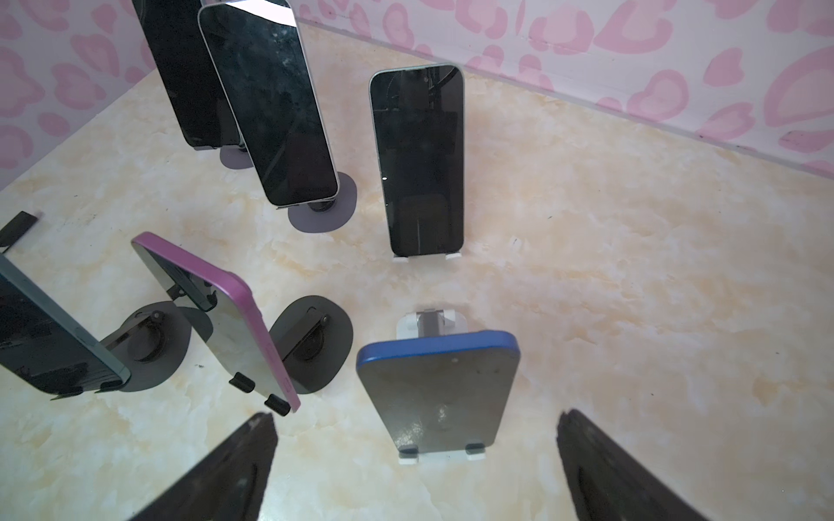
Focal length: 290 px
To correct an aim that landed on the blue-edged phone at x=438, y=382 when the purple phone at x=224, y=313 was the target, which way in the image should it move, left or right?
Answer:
left
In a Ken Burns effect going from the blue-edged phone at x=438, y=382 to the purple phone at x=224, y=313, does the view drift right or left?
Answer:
left
